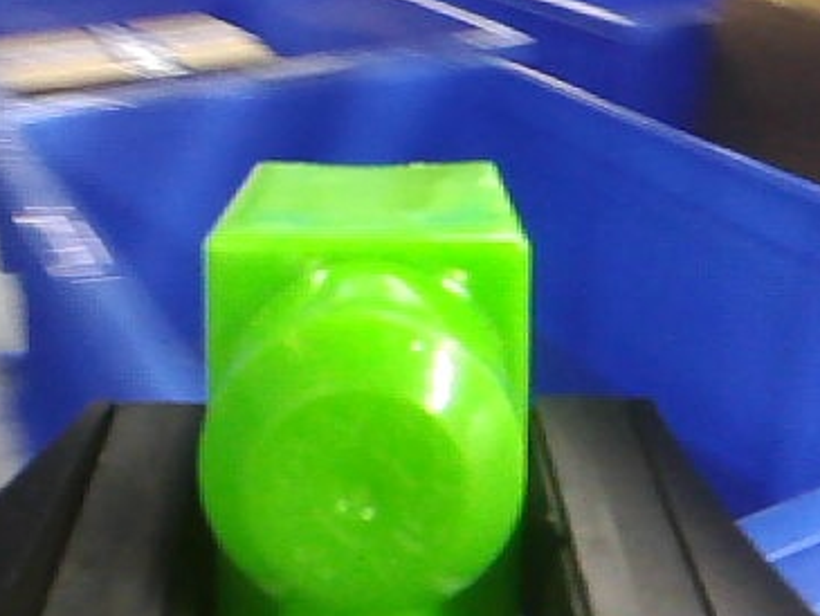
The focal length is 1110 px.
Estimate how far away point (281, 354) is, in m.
0.094
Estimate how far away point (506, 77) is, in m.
0.689
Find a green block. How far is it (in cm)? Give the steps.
Pixel: (367, 286)
Edges: (201, 454), (524, 454)
Size in the image = 524 − 201 = 323 px
Actual size ≈ 2.8 cm
Distance from the camera = focal length × actual size / size in the image = 1110 × 2.8 / 323 = 9.6 cm
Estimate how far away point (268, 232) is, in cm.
10.4
